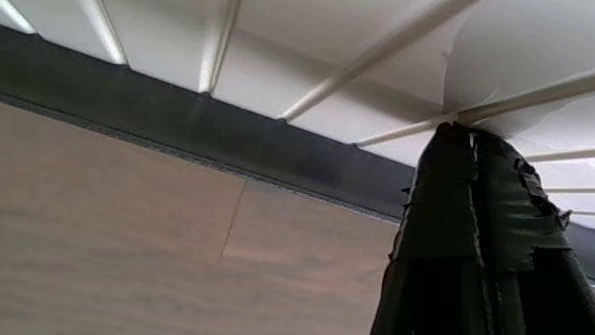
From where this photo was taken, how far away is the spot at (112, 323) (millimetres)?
The spot at (112, 323) sits about 441 millimetres away.
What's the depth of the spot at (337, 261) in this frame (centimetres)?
I'd say 46.4 centimetres.
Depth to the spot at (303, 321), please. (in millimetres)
That's 460 millimetres.
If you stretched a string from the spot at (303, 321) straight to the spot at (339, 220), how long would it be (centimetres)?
Just about 7.4 centimetres.
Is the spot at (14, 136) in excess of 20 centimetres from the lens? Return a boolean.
True
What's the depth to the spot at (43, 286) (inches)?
17.2 inches.
